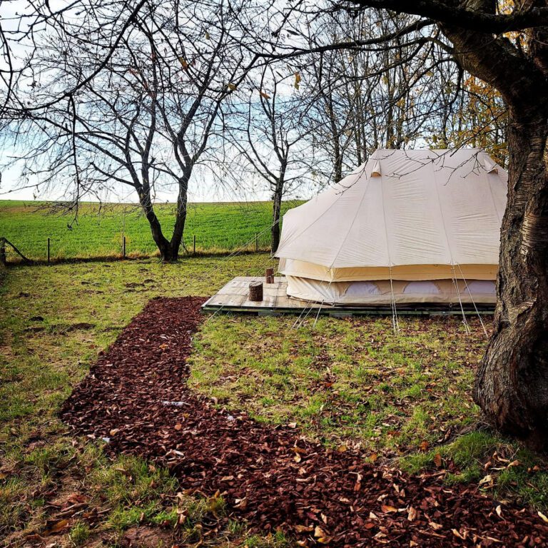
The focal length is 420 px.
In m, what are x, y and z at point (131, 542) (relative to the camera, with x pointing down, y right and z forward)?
(1.72, -0.91, 2.67)

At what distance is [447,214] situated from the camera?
813 centimetres

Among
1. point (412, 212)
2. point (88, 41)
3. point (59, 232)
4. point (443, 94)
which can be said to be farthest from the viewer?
point (59, 232)

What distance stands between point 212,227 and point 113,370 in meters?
20.0

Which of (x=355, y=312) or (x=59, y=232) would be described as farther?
(x=59, y=232)

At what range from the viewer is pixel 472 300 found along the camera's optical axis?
7.79 m

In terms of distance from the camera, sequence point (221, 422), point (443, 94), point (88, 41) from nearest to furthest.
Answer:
point (88, 41), point (221, 422), point (443, 94)

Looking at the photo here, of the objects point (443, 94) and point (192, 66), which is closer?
point (192, 66)

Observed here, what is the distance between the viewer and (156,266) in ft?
50.8

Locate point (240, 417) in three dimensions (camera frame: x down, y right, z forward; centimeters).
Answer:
(149, -35, 437)

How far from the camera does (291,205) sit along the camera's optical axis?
68.8 ft

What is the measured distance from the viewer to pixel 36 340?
7.04 meters

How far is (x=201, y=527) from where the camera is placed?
109 inches

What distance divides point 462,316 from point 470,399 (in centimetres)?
388

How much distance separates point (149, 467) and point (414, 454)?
2229mm

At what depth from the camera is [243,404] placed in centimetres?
466

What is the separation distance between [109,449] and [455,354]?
472cm

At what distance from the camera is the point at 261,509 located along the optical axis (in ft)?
9.53

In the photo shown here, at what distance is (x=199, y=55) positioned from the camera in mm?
2588

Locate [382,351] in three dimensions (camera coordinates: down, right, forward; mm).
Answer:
(1152, 1620, 6234)

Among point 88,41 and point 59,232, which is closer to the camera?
point 88,41

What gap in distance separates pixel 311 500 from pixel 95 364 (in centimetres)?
413

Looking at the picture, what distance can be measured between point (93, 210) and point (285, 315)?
18.4ft
